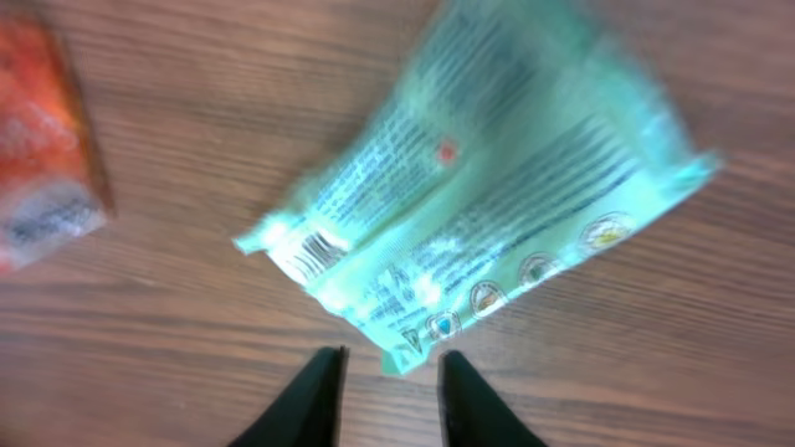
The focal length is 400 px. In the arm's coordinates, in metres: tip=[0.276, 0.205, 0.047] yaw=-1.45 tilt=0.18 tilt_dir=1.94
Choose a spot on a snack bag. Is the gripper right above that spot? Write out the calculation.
Snack bag: at (51, 203)
Where the gripper would land: (423, 247)
Offset right in the picture ≈ -0.131 m
Offset up in the picture ≈ 0.016 m
Picture right, in the arm's axes = (cos(yaw), sin(yaw)) = (cos(-1.45), sin(-1.45)) = (0.121, -0.993)
Picture up, in the arm's axes = (-sin(yaw), cos(yaw)) = (0.993, 0.121)
Move = offset right × picture right + offset up × picture up = -0.131 × (0.121, -0.993) + 0.016 × (0.993, 0.121) = (0.000, 0.132) m
Target = tip + move = (0.276, 0.205) + (0.000, 0.132) = (0.276, 0.337) m
Length of the move = √(0.000² + 0.132²) = 0.132 m
Lined up (within 0.02 m)? 0.132 ≥ 0.02, so no
